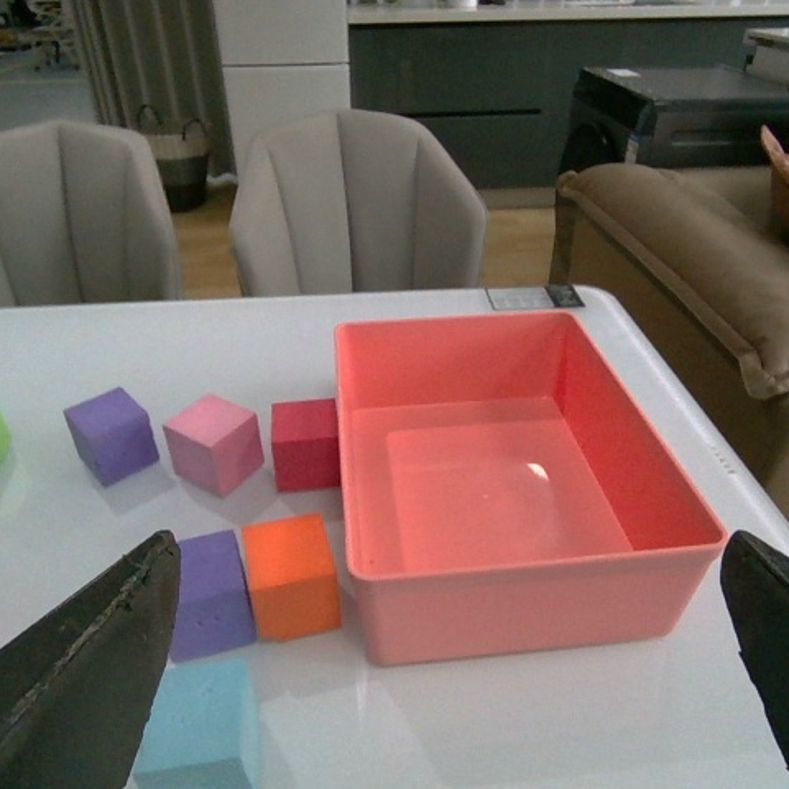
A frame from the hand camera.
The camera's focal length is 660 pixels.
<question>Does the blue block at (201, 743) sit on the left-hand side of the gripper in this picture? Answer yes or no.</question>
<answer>Yes</answer>
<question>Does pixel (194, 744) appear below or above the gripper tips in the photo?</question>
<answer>Pixel (194, 744) appears below the gripper tips in the photo.</answer>
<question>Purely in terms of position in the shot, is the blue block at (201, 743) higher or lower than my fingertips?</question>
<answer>The blue block at (201, 743) is lower in the shot.</answer>
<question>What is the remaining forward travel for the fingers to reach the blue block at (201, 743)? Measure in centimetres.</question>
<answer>It's 13.4 cm.</answer>
